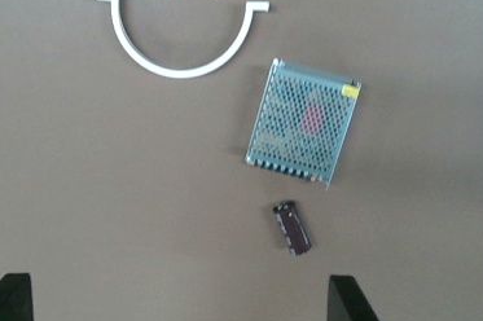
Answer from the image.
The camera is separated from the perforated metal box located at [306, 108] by 577 mm.
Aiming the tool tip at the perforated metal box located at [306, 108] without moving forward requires 119 mm to the right and 31 mm up.
